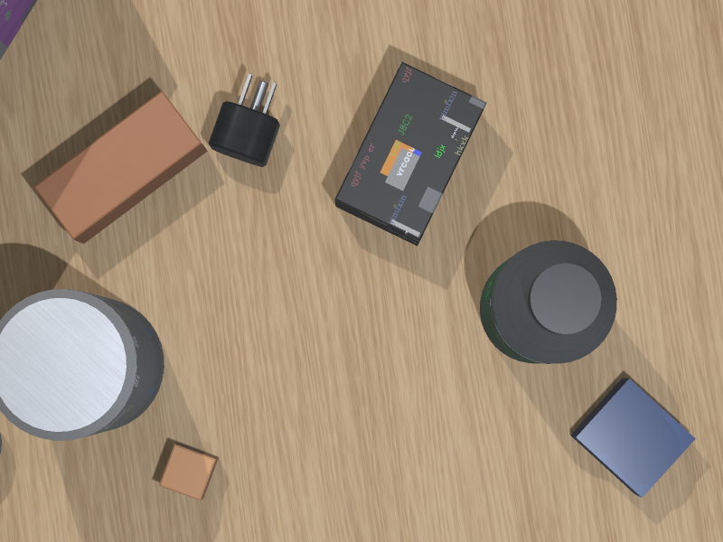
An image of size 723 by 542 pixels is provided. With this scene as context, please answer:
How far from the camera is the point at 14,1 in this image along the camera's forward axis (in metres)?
0.91

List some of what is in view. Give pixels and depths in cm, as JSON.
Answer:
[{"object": "block", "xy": [633, 436], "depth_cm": 91.0}]

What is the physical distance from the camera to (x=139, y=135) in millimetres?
906

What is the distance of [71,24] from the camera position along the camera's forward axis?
3.101 feet

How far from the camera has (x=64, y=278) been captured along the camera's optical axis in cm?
93.9

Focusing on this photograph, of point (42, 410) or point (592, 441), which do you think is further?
point (592, 441)

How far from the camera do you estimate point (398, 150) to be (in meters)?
0.90

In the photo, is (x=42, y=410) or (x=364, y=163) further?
(x=364, y=163)

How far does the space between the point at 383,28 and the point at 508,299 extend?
0.19 metres

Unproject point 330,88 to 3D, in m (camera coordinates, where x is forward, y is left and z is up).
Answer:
(0.944, 0.016, 0.092)

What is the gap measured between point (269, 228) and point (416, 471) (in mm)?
141

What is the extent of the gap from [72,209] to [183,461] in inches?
5.24

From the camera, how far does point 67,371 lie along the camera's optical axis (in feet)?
2.67

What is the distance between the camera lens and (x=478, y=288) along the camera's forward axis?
0.94 m

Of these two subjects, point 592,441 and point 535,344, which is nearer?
point 535,344

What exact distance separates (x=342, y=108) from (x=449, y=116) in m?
0.07

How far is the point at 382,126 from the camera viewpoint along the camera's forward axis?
89.9 cm

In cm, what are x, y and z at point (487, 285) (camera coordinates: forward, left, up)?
(90.6, -6.1, -0.7)
